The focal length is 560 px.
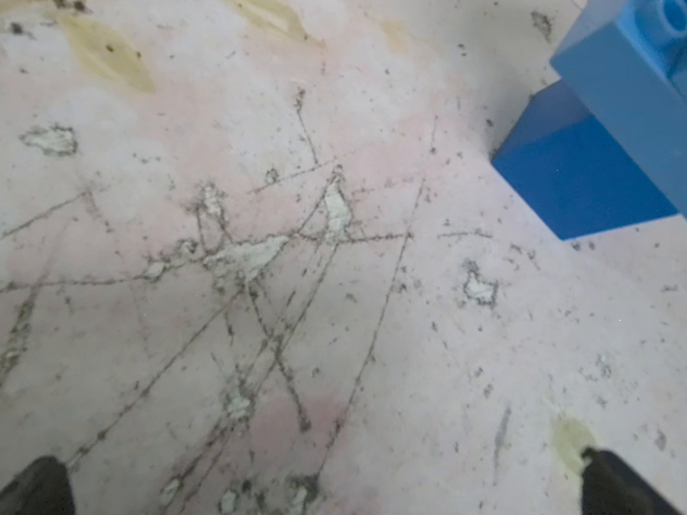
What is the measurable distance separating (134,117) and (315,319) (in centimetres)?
6.1

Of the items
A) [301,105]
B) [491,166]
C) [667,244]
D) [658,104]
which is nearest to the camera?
[658,104]

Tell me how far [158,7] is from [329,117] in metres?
0.050

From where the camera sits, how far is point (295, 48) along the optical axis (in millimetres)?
144

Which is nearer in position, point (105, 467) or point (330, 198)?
point (105, 467)

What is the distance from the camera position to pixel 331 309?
13.9 centimetres

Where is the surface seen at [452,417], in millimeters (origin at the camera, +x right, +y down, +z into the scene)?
(27, 36, 149)

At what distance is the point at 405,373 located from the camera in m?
0.145

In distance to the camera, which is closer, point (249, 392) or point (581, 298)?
point (249, 392)

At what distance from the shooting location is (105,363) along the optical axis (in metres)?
0.118

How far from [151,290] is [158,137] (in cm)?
3.3

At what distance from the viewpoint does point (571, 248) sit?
0.173 m

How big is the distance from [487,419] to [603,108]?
0.078 metres

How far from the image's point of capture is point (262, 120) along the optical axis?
0.453 ft

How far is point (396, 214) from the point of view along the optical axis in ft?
0.492

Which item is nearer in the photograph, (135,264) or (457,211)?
(135,264)

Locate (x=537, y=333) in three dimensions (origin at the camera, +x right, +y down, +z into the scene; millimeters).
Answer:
(53, 19, 163)

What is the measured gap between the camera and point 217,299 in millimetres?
129

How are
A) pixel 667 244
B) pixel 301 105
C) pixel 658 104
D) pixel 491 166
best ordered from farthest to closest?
pixel 667 244 → pixel 491 166 → pixel 301 105 → pixel 658 104

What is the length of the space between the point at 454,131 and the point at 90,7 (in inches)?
3.96

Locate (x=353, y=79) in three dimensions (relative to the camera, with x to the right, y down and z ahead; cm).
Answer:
(0.2, -4.6, 15.0)

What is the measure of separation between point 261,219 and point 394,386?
5.0 centimetres

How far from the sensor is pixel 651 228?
18.7cm
